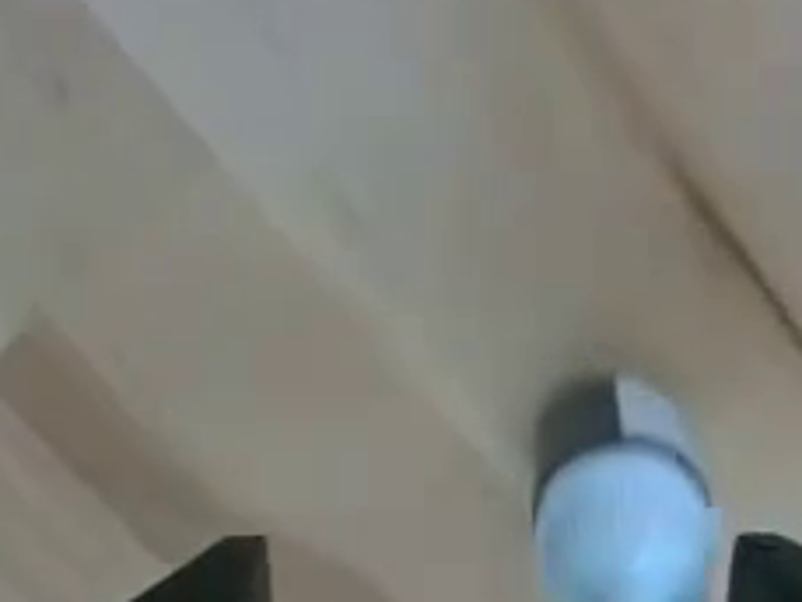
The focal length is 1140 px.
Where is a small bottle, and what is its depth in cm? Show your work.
Position in the image: (621, 498)
Endpoints: (537, 526), (716, 526)
Span in the image = 716 - 537 = 179 px
Actual span ≈ 1.9 cm
Depth = focal length · actual span / span in the image = 1140 · 1.9 / 179 = 12.1 cm
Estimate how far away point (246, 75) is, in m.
0.13
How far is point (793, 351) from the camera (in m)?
0.13
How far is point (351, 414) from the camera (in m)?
0.14
